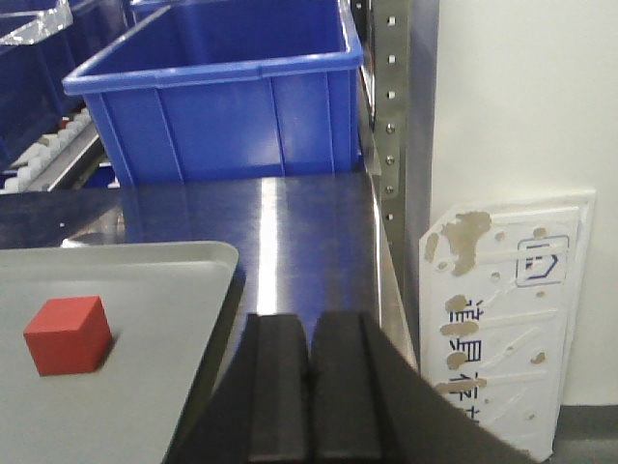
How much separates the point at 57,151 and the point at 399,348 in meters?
0.713

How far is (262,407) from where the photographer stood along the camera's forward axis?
80 mm

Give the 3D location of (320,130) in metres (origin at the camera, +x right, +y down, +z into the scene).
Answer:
(0.012, -0.107, 0.597)

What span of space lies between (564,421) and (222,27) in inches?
44.22

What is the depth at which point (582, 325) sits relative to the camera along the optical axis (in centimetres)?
95.7

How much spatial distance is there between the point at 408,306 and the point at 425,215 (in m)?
0.211

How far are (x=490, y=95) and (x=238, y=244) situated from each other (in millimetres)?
523

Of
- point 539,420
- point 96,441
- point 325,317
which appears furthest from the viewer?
point 539,420

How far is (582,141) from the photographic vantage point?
798 millimetres

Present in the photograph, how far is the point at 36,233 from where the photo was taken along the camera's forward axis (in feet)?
1.689

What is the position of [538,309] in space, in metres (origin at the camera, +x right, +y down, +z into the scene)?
(0.434, 0.179, 0.917)

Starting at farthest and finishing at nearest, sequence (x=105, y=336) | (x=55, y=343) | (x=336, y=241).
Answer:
(x=336, y=241) → (x=105, y=336) → (x=55, y=343)

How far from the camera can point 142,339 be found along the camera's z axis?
336 millimetres

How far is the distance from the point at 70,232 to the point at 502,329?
0.777 metres

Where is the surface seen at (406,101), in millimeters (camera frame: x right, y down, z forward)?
(139, -166, 697)

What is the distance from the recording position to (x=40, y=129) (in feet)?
2.745

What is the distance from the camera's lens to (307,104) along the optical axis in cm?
57.8

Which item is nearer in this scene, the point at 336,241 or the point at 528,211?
the point at 336,241

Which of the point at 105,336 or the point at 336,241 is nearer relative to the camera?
the point at 105,336

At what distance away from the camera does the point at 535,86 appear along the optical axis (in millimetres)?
761

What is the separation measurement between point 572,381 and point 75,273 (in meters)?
1.013

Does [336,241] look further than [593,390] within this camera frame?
No

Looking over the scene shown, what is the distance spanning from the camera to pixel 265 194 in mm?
559
